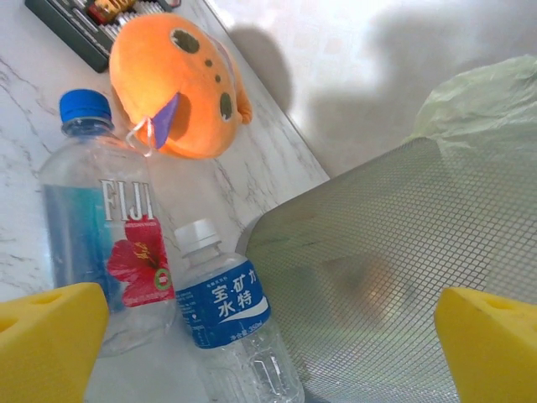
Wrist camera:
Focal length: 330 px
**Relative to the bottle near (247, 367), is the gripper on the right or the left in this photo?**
right

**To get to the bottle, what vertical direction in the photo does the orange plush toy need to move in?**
down

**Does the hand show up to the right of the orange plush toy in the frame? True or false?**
true

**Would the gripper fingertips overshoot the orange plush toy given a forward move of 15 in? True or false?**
true

